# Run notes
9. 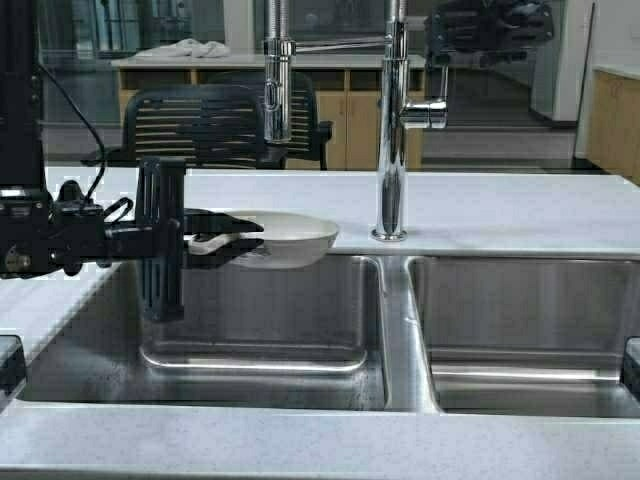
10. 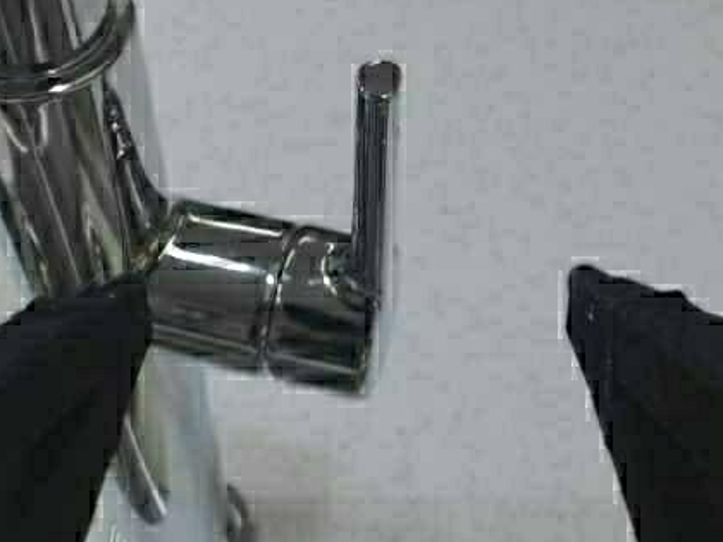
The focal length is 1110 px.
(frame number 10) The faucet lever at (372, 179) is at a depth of 217 mm.
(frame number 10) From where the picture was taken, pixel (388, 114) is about 204 mm away.
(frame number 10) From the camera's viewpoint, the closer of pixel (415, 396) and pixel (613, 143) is pixel (415, 396).
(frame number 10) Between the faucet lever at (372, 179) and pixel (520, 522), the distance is 233 mm.
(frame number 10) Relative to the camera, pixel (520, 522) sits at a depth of 414 mm.
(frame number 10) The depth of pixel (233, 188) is 496 mm.
